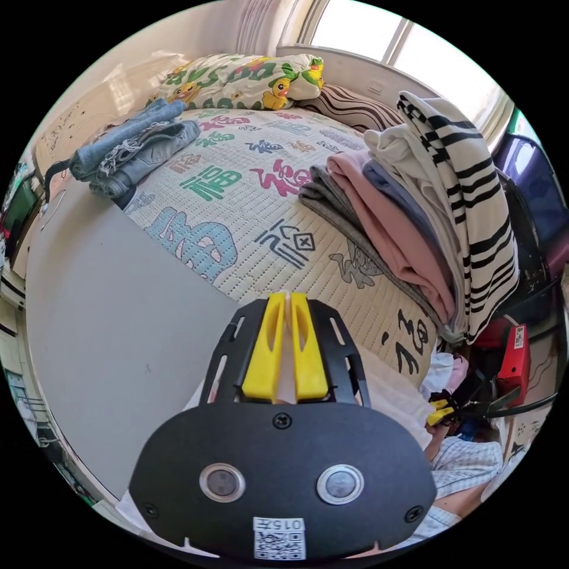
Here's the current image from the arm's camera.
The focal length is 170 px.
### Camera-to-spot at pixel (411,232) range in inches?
9.4 in.

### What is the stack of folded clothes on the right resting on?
The patterned quilted bed cover

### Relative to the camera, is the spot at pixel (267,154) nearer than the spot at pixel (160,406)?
No.

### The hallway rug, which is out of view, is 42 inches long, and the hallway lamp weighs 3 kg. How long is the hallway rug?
The hallway rug is 42 inches long.

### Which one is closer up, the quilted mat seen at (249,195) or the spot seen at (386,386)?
The spot seen at (386,386).

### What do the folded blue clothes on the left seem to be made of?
They seem to be made of denim.

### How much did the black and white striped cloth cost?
I can't tell from the photo how much the striped cloth cost.

